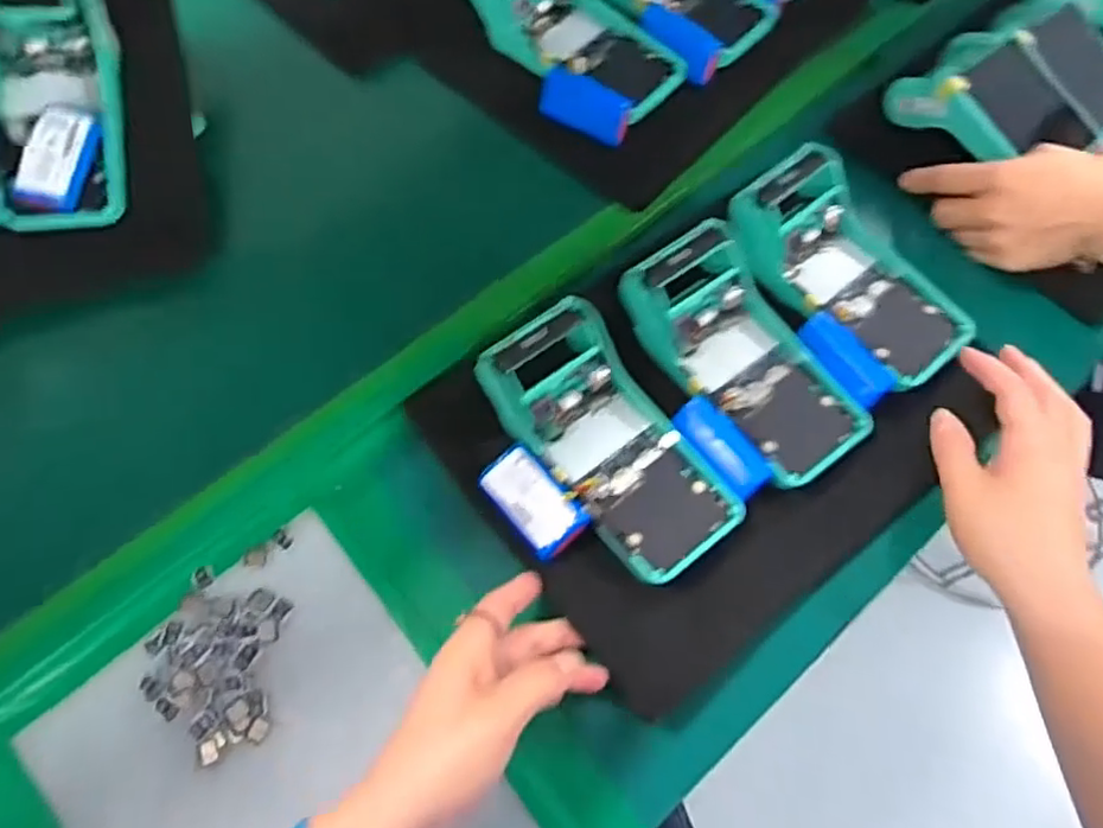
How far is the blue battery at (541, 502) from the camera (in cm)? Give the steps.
Edges: (494, 460), (569, 543)
Actual size: about 6.6 cm
Size in the image = sqrt((569 - 494)^2 + (543 - 460)^2) = 112 px
Focal length: about 730 px
Depth = focal length * actual size / size in the image = 730 * 6.6 / 112 = 43.0 cm
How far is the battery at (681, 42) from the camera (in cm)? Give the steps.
Edges: (649, 0), (714, 74)
Actual size: about 7.8 cm
Size in the image = sqrt((714 - 649)^2 + (74 - 0)^2) = 98 px
Depth = focal length * actual size / size in the image = 730 * 7.8 / 98 = 58.1 cm
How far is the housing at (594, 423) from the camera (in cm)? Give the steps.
Edges: (519, 329), (697, 560)
Actual size: about 18.0 cm
Size in the image = sqrt((697 - 519)^2 + (560 - 329)^2) = 292 px
Depth = focal length * actual size / size in the image = 730 * 18.0 / 292 = 45.0 cm
